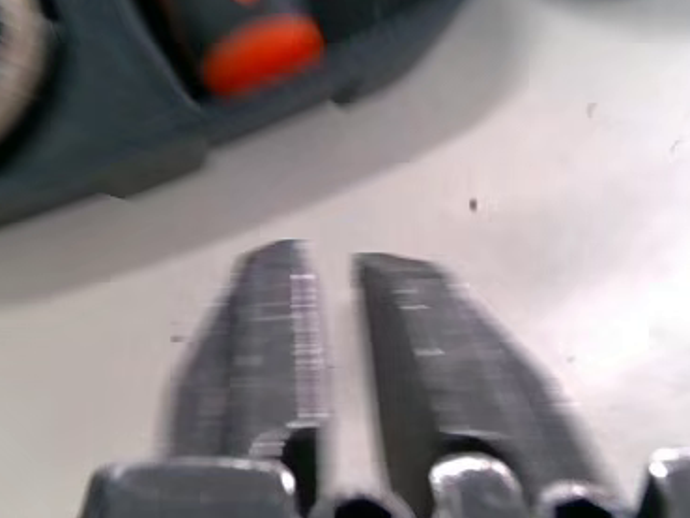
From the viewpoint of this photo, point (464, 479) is 60 mm away.
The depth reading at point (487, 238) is 146 mm.
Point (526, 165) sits 151 mm from the camera.
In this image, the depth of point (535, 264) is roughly 146 mm.
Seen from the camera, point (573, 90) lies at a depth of 157 mm.
